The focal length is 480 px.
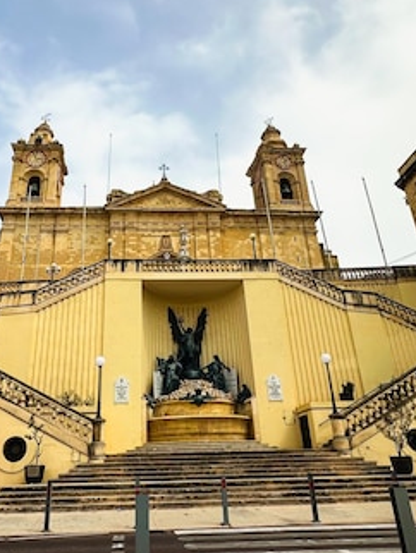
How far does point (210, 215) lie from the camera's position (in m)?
39.2

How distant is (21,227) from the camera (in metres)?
37.0

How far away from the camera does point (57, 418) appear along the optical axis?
56.8 ft

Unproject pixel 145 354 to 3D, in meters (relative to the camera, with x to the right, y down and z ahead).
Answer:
(-3.37, 4.06, 25.00)

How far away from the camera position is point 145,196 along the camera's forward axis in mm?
39750

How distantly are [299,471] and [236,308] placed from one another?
34.4 feet

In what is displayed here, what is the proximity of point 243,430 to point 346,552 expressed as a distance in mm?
15258

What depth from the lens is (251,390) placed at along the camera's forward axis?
2311 centimetres

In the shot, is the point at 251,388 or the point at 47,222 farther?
the point at 47,222

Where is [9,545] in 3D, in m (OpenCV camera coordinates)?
(-3.58, 4.80, 8.50)

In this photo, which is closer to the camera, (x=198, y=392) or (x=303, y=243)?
(x=198, y=392)

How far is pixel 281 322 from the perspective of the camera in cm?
2416

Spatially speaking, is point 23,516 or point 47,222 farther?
point 47,222

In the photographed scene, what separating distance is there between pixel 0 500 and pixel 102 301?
11072 millimetres

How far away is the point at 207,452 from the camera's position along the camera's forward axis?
19.0 meters

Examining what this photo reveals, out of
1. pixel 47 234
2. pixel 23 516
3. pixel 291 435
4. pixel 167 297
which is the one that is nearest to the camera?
pixel 23 516

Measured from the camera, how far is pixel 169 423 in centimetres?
2204

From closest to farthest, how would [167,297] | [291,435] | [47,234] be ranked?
[291,435] → [167,297] → [47,234]

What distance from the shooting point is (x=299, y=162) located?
4568cm

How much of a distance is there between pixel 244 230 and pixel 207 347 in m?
16.1

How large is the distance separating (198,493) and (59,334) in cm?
1083

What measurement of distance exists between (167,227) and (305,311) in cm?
1692

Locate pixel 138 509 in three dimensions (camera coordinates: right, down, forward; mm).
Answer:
(-569, 1844, 3863)
